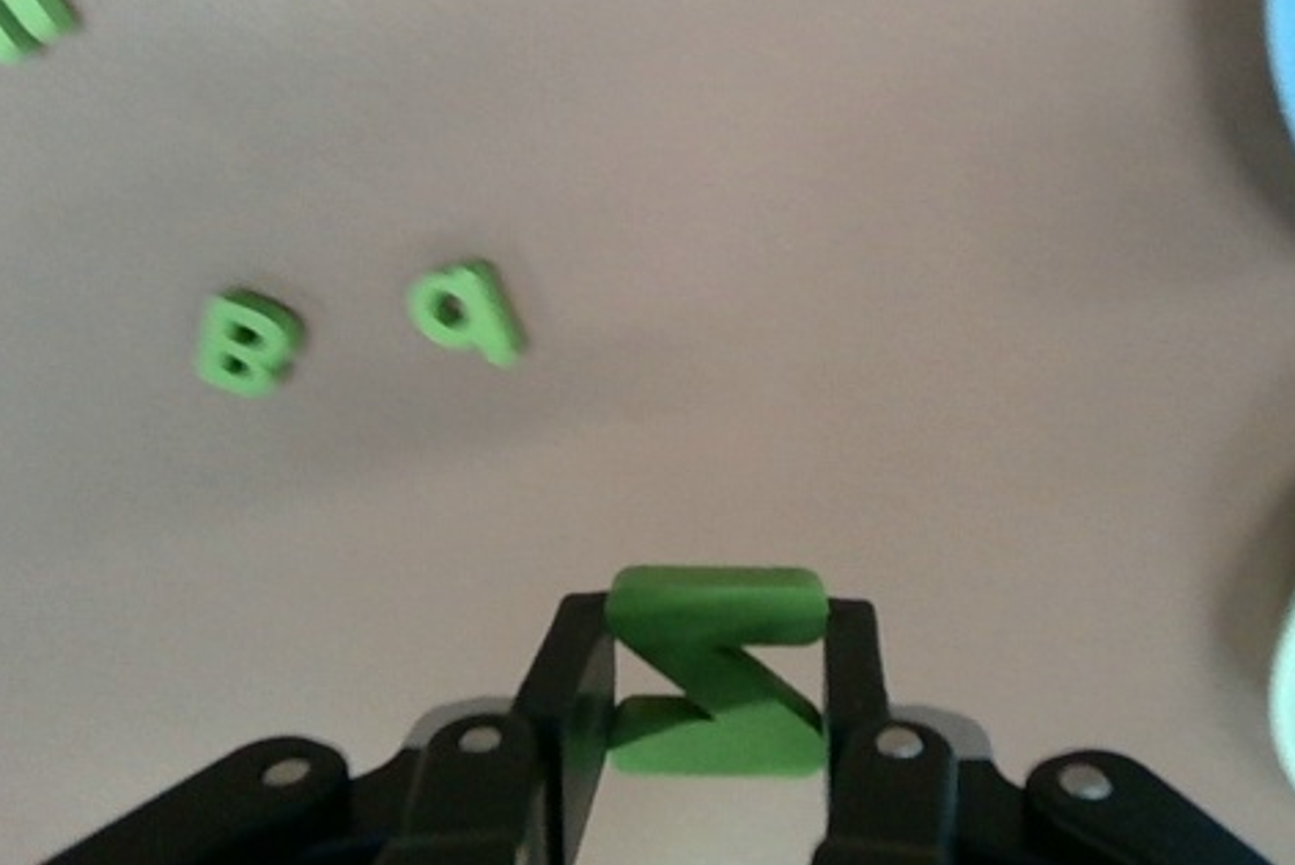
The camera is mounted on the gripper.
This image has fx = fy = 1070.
What's the distance from my viewpoint to the small green letter at <253, 336>? 32.4 centimetres
Could you tell me the width of the small green letter at <253, 336>? 2.8 centimetres
